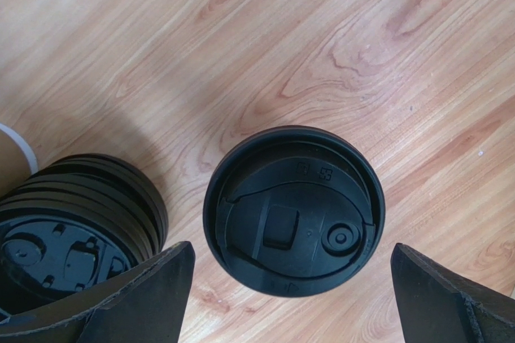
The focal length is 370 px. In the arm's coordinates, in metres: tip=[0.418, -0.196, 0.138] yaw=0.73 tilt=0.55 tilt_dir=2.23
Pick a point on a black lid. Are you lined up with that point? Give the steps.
Black lid: at (295, 199)
Where the gripper would land: (290, 233)
Offset right in the picture ≈ 0.002 m
Offset up in the picture ≈ 0.017 m
Picture right, in the arm's axes = (cos(yaw), sin(yaw)) = (cos(0.73), sin(0.73)) = (0.745, 0.667)
Picture up, in the arm's axes = (-sin(yaw), cos(yaw)) = (-0.667, 0.745)
Move = offset right × picture right + offset up × picture up = 0.002 × (0.745, 0.667) + 0.017 × (-0.667, 0.745) = (-0.010, 0.014) m
Target = tip + move = (0.418, -0.196) + (-0.010, 0.014) = (0.408, -0.182) m
Distance to move = √((-0.010)² + 0.014²) = 0.017 m
Lined up (within 0.02 m)? 0.017 < 0.02, so yes
